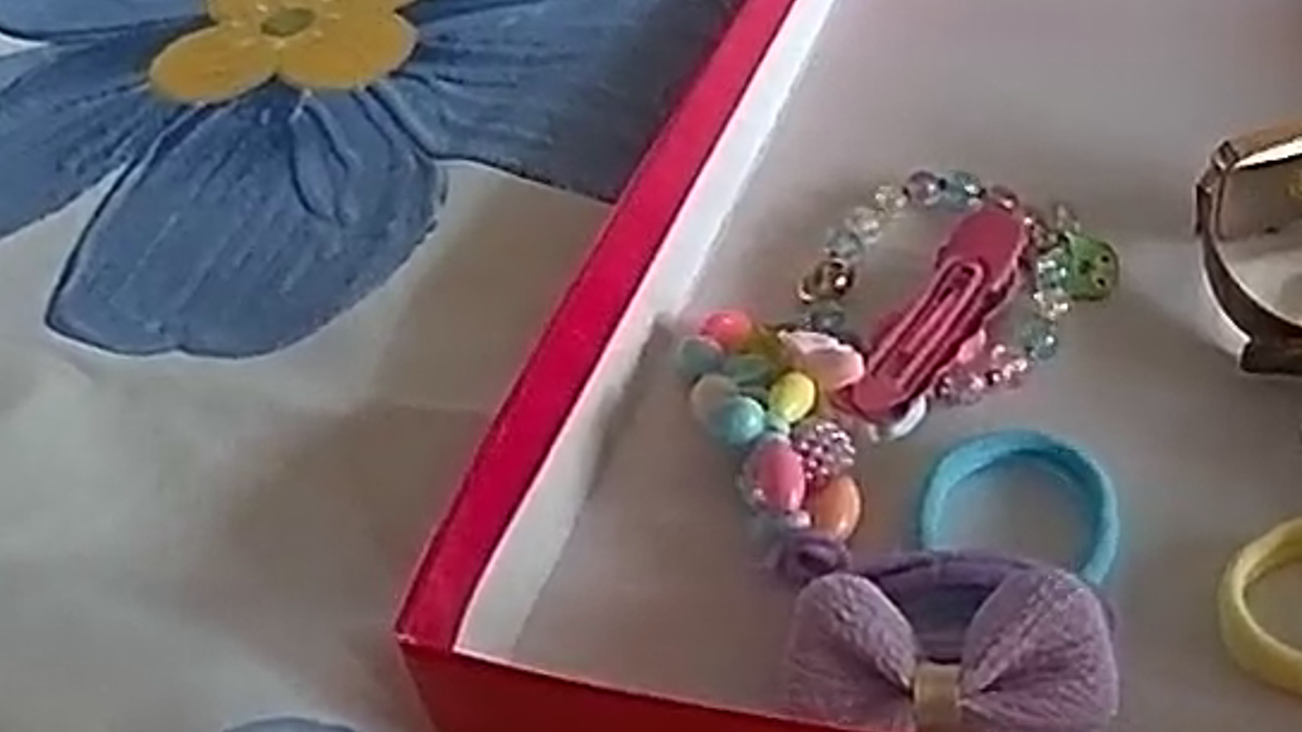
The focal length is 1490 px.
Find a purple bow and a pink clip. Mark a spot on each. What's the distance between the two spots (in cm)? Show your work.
Purple bow: at (910, 644), depth: about 21.0 cm
Pink clip: at (977, 266), depth: about 28.0 cm
Offset in the image plane: about 6.5 cm
Depth offset = 28.0 - 21.0 = 7.0 cm
Distance = sqrt(offset in the image plane^2 + depth offset^2) = sqrt(6.5^2 + 7.0^2) = 9.6 cm
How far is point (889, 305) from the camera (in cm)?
28.7
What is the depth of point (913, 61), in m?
0.363
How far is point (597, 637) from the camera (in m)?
0.237
